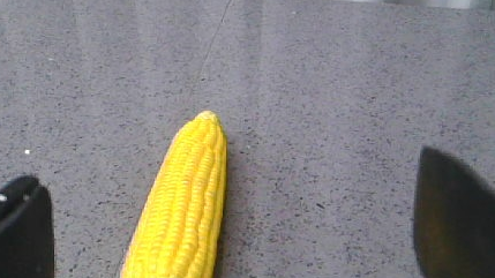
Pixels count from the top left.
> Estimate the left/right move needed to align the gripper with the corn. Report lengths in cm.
Left: 3.3 cm.
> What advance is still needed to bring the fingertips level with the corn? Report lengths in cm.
15.3 cm.
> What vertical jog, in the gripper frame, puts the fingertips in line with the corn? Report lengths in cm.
Down: 13.7 cm.
